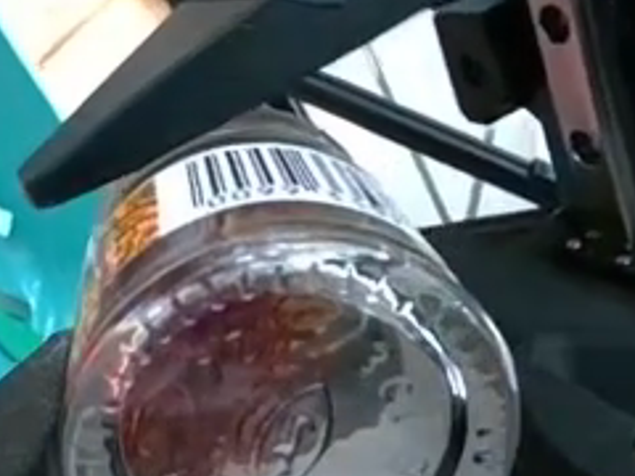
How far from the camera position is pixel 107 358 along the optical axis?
0.070 m

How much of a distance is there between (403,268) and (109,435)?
0.028 m

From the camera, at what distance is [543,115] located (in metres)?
0.149

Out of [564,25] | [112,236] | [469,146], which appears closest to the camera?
[112,236]

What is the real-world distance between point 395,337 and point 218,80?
4.2 cm

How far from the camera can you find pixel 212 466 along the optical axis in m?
0.074

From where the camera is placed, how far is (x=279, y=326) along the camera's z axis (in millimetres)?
71

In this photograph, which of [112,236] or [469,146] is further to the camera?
[469,146]

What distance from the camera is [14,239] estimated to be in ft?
1.441

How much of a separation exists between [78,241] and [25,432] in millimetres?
373

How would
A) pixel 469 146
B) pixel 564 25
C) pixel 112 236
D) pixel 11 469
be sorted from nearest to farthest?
1. pixel 11 469
2. pixel 112 236
3. pixel 564 25
4. pixel 469 146

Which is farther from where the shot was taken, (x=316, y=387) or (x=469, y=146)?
(x=469, y=146)

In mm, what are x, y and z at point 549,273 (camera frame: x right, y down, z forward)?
(36, 6, 145)

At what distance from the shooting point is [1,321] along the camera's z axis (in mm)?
428

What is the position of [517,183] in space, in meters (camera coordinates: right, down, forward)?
(0.142, -0.040, 0.660)

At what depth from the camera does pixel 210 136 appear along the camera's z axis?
10.6 cm

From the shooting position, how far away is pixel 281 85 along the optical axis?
4.00 inches

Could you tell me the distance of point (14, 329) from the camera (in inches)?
17.13

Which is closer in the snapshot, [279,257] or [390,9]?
[279,257]

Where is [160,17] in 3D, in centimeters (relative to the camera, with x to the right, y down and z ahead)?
(-11.5, -16.0, 60.9)

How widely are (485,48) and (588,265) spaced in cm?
3.9

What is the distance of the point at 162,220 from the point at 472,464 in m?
0.035
